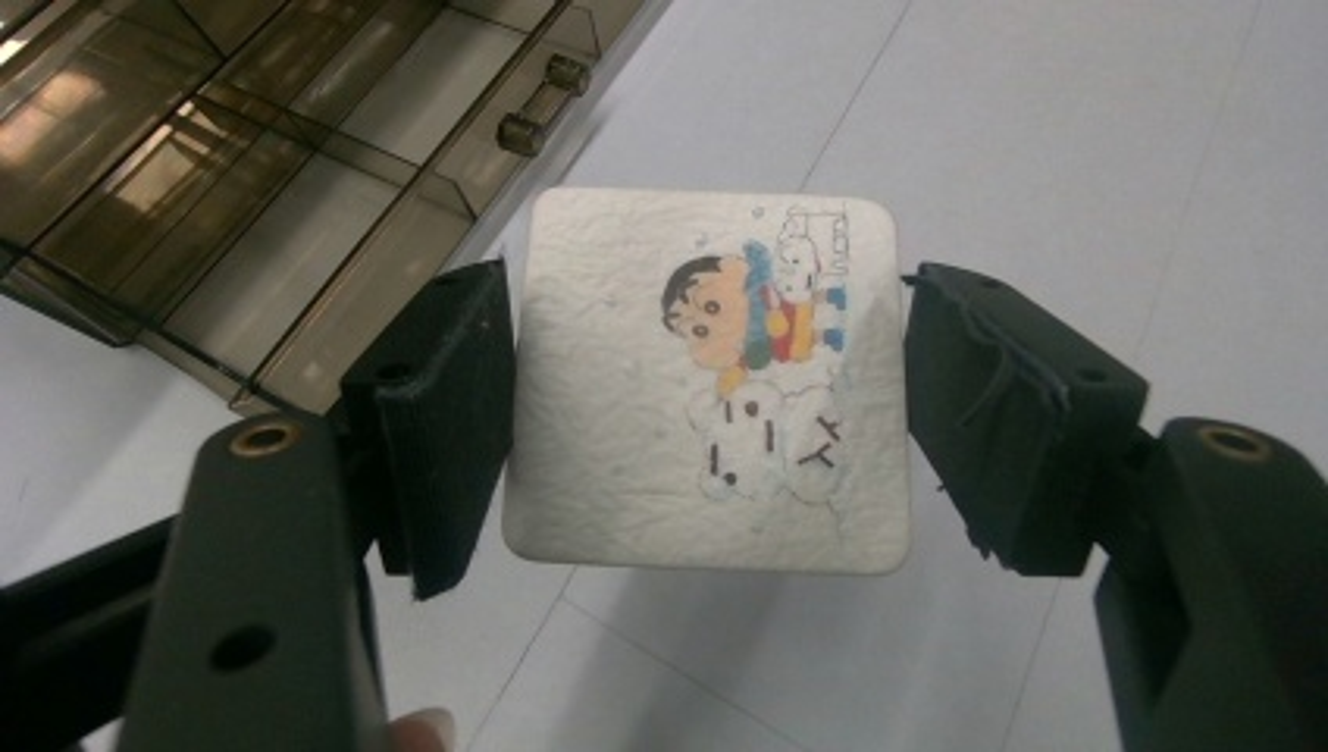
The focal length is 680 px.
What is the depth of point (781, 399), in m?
0.10
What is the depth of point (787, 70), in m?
0.21
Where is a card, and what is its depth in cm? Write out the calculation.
Location: (712, 446)
Opposite edges: (518, 374), (903, 386)
Apparent size = √((903 - 518)² + (386 - 374)²) = 385 px
Actual size ≈ 5.6 cm
Distance = focal length · actual size / apparent size = 680 · 5.6 / 385 = 9.9 cm
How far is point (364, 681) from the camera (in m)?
0.05
